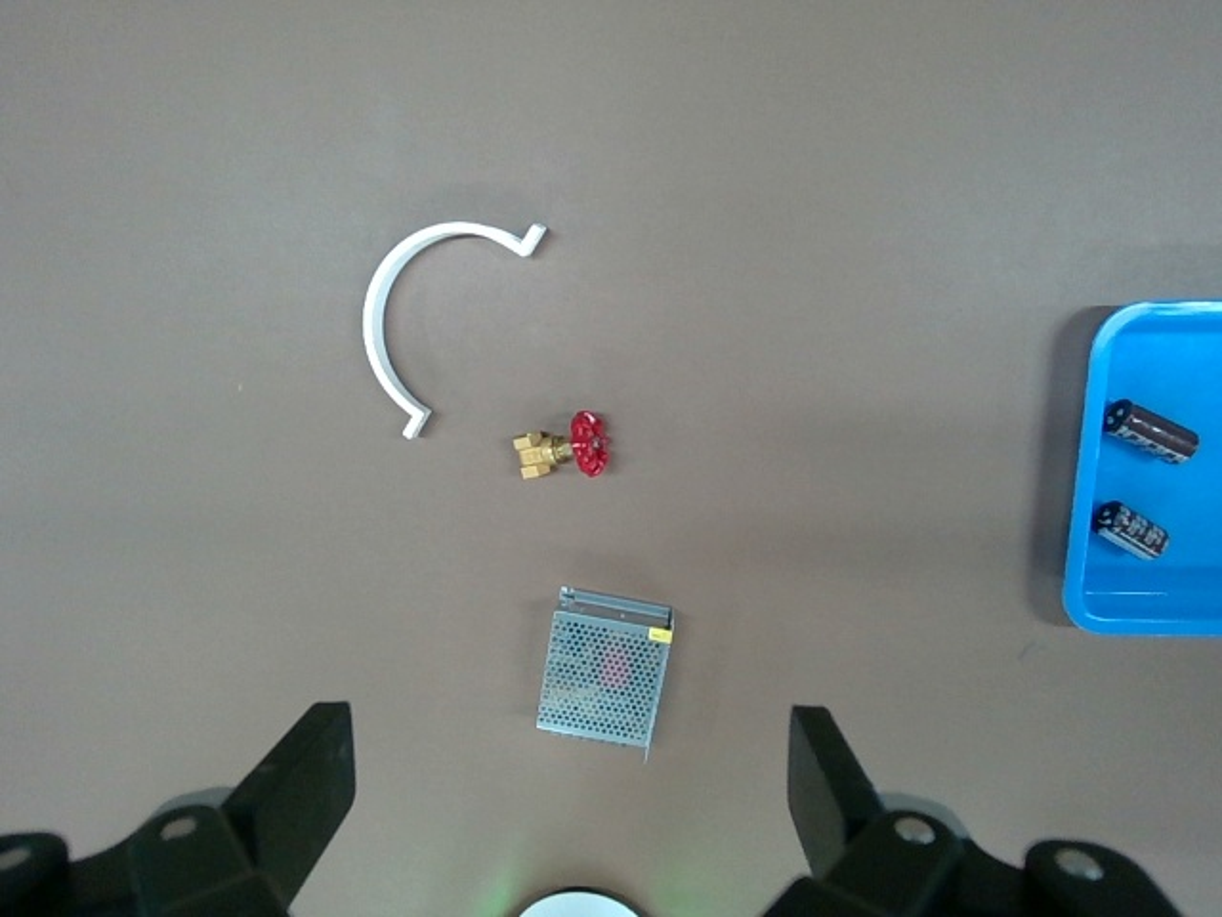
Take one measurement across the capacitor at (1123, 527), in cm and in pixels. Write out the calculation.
Physical size ≈ 5.8 cm
Edges: (1096, 511), (1163, 551)
Size in the image = √((1163 − 1096)² + (551 − 511)²) = 78 px
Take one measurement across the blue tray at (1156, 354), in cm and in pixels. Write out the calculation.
Physical size ≈ 26.1 cm
Edges: (1142, 304), (1142, 633)
Size in the image = 633 − 304 = 329 px
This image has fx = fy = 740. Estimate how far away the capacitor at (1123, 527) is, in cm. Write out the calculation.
Distance = focal length × physical size / size in the image = 740 × 5.8 / 78 = 55.0 cm
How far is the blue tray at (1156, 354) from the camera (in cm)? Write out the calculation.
Distance = focal length × physical size / size in the image = 740 × 26.1 / 329 = 58.7 cm
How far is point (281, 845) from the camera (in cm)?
12.0
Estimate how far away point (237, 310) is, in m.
0.61
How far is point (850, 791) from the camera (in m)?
0.12
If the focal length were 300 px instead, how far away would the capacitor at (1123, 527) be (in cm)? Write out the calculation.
Distance = focal length × physical size / size in the image = 300 × 5.8 / 78 = 22.3 cm
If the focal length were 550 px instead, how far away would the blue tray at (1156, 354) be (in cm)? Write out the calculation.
Distance = focal length × physical size / size in the image = 550 × 26.1 / 329 = 43.6 cm
